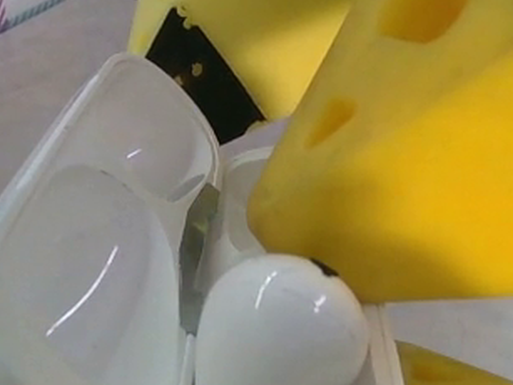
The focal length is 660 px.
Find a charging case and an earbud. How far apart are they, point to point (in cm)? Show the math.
Charging case: at (69, 308), depth ≈ 5.2 cm
Earbud: at (284, 328), depth ≈ 5.6 cm
Offset across the image ≈ 1.7 cm
Depth offset = 5.6 - 5.2 = 0.4 cm
Total distance = sqrt(offset across the image^2 + depth offset^2) = sqrt(1.7^2 + 0.4^2) = 1.7 cm
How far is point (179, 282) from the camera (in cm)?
6.7
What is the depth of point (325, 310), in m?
0.056
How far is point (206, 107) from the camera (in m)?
0.113
